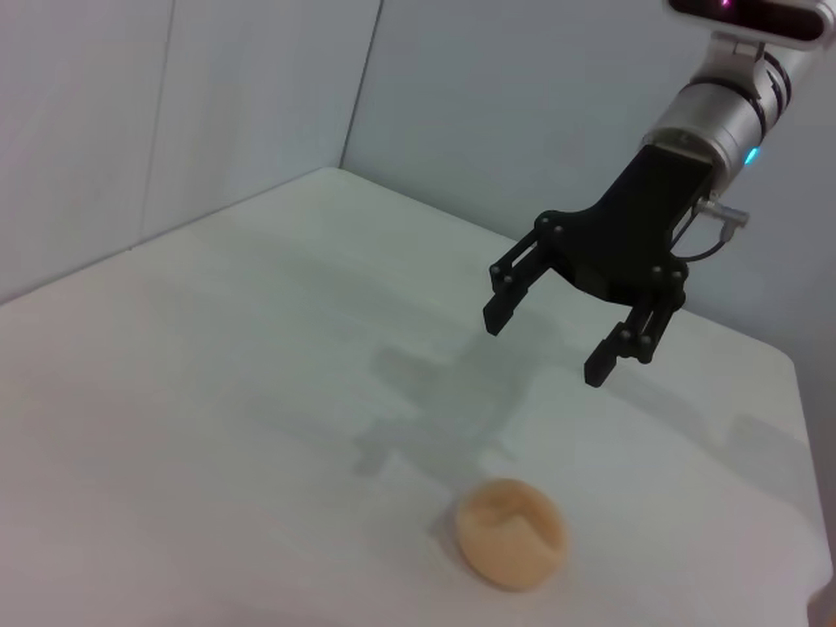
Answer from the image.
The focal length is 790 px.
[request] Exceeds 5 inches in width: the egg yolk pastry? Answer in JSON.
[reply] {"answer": false}
